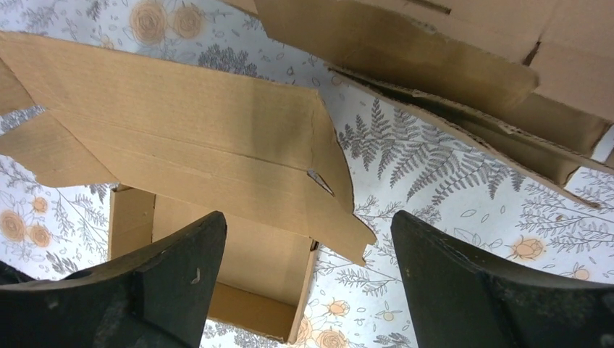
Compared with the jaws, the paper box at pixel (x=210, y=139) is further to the left in the image.
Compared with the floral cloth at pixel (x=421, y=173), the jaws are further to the left in the image.
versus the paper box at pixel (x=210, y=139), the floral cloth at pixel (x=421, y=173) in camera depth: farther
